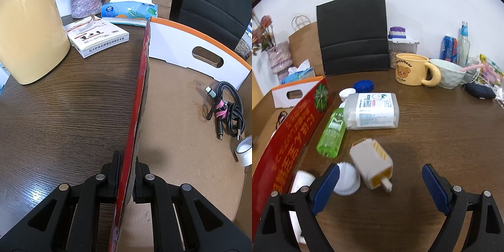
What's the camera depth reading for pixel [354, 50]? -> Its depth is about 35.5 cm.
Seen from the camera, which is farther off, the white round lid @ [347, 181] or the blue lid @ [363, 86]? -> The blue lid is further.
How far away from the viewer does the pale bowl @ [449, 72] sit? -> Around 24.9 cm.
Please determine how far apart the pale bowl @ [449, 72] and the white round lid @ [347, 181] are. -> About 32.5 cm, straight-line.
What's the as-the-crow-flies distance from the white bottle @ [302, 179] to the blue lid @ [363, 86]? -> Somewhere around 24.0 cm.
Camera-wise, the yellow mug @ [411, 69] or the green bottle @ [331, 133], which is closer? -> The green bottle is nearer the lens.
depth check: the white bottle @ [302, 179] vs pixel [330, 155], which is farther -> Pixel [330, 155], by depth.
